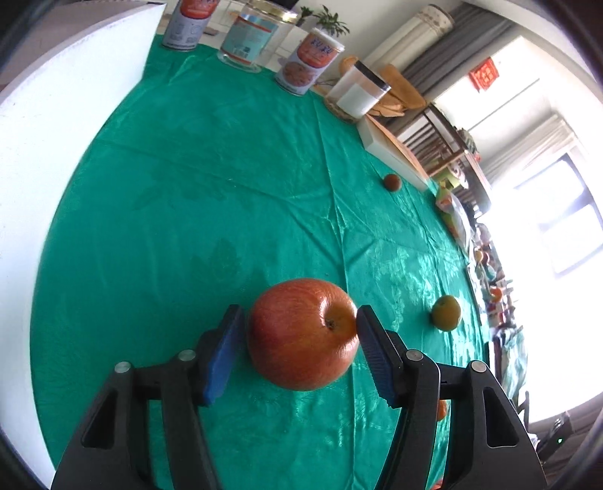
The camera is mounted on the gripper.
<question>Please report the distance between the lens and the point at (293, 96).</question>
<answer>~12.8 in</answer>
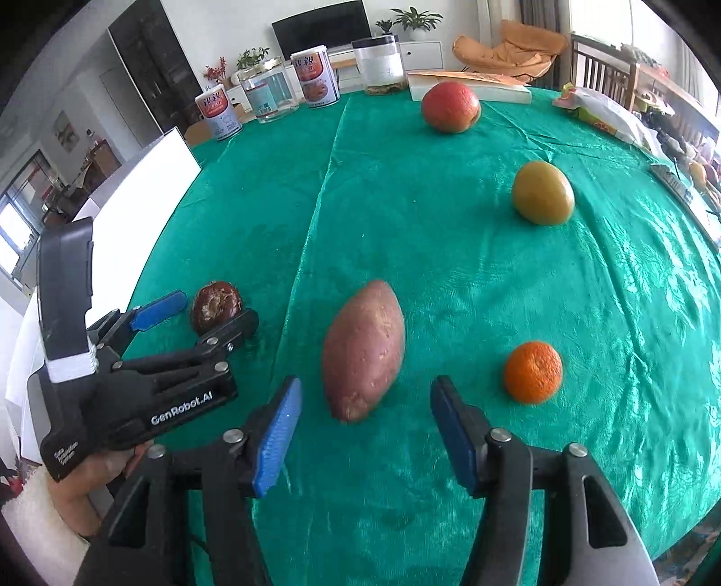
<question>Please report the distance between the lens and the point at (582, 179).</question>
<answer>~7.6 in</answer>
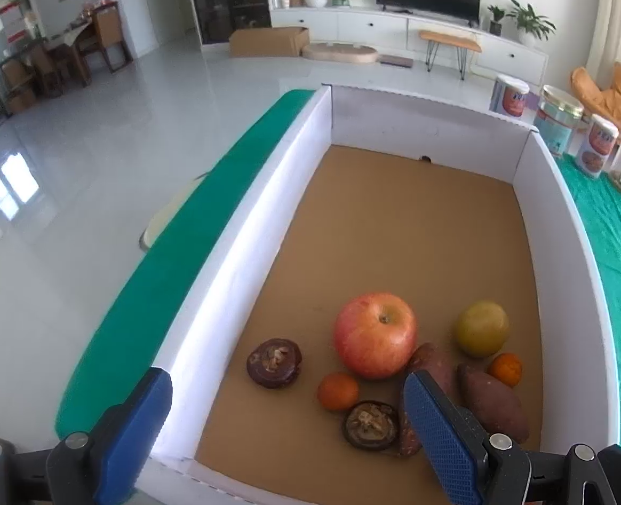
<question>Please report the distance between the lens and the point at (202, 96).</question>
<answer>~78.1 in</answer>
